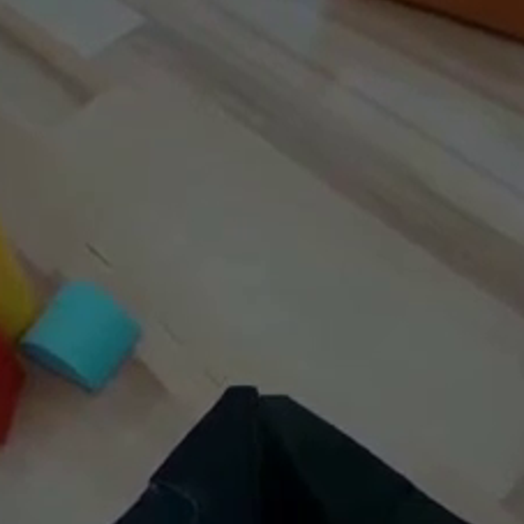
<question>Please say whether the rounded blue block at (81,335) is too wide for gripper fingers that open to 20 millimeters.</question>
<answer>Yes.</answer>
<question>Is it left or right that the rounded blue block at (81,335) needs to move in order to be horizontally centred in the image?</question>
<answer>Right.</answer>
